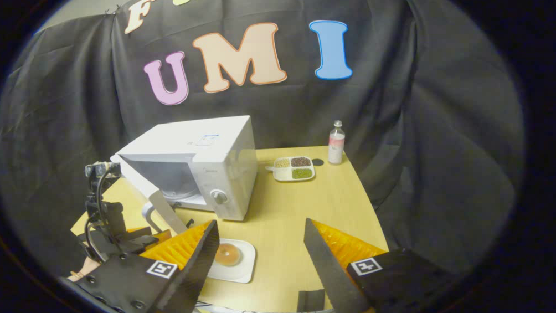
How far off is the spot at (235, 110) from whoever took this picture in cm? Tell me briefly.
75.3 centimeters.
Please give distance of the spot at (256, 93) from the spot at (153, 169). Answer in cm. Tell me briefly.
Best guess: 56.3 centimeters.
What's the distance to the spot at (153, 169) from the camera position in cm? Tell me briefly.
58.8 centimeters.
